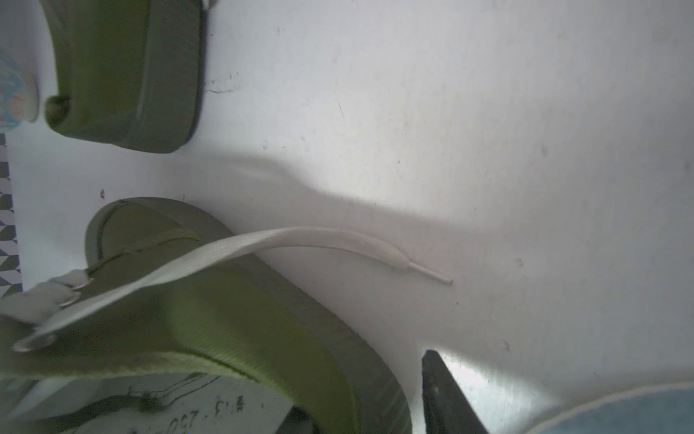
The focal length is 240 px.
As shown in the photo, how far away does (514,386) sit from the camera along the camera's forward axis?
98 mm

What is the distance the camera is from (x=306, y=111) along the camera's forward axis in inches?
5.13

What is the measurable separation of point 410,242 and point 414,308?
0.029 meters

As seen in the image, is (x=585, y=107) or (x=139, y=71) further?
(x=139, y=71)

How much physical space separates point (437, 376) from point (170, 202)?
0.186 m

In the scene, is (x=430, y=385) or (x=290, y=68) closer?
(x=430, y=385)

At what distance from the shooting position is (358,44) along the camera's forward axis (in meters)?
0.117

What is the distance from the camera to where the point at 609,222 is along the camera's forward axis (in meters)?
0.084

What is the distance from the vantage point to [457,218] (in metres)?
0.103

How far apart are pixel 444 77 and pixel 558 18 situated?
40 millimetres

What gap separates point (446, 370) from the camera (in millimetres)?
78

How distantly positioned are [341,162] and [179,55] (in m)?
0.126

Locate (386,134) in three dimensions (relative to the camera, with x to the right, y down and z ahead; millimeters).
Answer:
(14, -39, 113)

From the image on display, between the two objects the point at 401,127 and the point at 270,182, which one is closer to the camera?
the point at 401,127

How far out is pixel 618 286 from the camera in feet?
0.274

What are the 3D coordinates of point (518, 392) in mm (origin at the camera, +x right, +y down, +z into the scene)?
(65, 63, 98)

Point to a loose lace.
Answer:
[338,241]

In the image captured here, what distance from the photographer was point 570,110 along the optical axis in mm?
86
